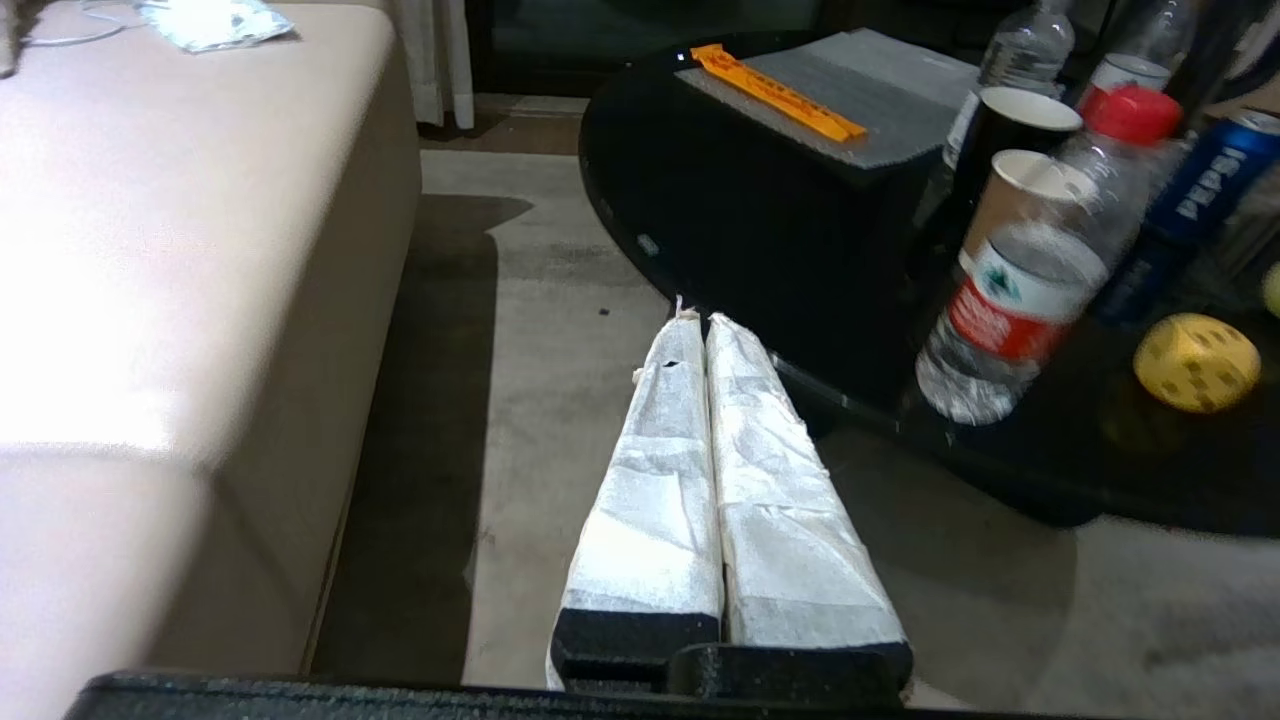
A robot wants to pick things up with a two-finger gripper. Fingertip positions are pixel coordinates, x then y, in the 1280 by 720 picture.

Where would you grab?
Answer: [[1128, 336], [1253, 407]]

